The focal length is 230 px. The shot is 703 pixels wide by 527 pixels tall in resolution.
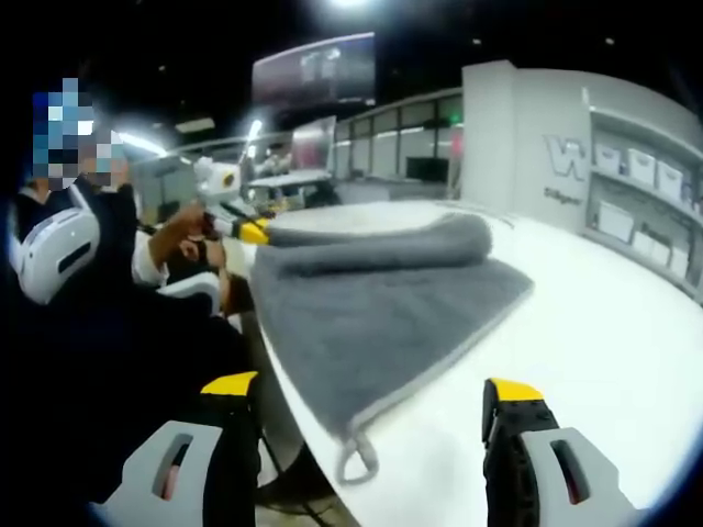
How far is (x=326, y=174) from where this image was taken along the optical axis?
83.6 centimetres

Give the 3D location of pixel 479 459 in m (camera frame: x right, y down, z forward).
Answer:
(0.072, 0.117, 0.099)

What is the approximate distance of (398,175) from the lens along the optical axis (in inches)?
175.59

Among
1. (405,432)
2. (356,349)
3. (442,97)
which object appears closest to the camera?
(405,432)

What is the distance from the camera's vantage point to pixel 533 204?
2106mm

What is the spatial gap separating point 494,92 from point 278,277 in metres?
3.196

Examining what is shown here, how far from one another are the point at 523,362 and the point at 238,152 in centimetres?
560.9

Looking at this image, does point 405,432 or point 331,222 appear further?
point 331,222

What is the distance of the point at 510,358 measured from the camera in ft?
0.588

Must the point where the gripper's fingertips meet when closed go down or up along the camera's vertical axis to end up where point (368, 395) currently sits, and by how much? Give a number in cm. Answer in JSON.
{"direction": "down", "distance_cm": 2.7}

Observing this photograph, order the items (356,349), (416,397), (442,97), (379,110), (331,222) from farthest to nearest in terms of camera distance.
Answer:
(379,110)
(442,97)
(331,222)
(356,349)
(416,397)

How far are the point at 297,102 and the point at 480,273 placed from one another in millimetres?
964

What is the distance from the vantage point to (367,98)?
27.64 inches

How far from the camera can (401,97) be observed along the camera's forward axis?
3.553m

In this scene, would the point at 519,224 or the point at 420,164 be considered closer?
the point at 519,224

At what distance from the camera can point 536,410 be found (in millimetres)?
64

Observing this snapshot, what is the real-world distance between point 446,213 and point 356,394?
2.701 ft

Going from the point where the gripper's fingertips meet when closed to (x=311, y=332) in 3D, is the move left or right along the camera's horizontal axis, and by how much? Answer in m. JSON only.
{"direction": "left", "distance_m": 0.060}

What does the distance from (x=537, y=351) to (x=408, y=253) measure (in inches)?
8.48

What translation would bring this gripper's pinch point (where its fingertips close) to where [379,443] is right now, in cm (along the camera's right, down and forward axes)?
(-0.2, 5.1, -0.9)

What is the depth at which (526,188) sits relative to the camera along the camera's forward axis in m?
2.108

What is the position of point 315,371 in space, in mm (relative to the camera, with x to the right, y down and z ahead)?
(-37, 74, 162)

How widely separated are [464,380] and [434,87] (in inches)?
175.22

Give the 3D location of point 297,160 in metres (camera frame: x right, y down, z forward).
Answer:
(-0.321, -0.532, 0.974)

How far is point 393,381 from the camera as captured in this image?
0.155 m

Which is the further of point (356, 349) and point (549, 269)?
point (549, 269)

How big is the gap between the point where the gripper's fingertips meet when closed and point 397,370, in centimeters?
4.2
